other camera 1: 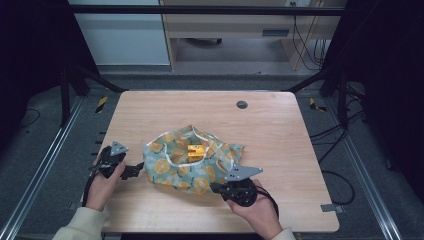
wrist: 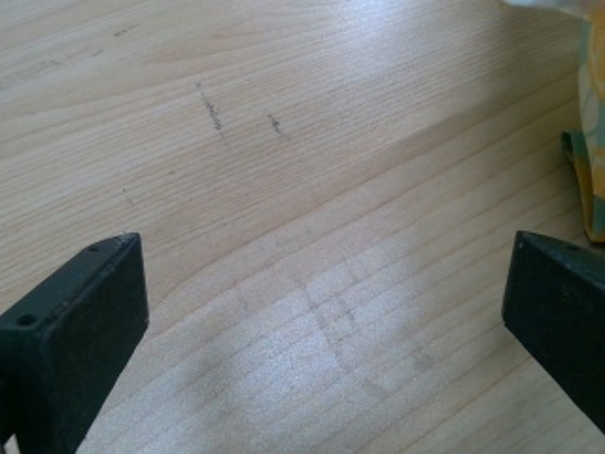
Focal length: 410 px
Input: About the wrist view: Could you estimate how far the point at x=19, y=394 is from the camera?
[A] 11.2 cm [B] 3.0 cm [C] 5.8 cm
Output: C
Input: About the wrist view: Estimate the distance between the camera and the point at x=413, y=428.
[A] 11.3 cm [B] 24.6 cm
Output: A
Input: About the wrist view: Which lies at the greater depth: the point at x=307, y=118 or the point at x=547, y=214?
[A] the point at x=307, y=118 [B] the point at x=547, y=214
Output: A
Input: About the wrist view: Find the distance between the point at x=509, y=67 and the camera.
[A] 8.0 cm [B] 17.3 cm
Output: B
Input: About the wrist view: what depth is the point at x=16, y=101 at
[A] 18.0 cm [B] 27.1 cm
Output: A
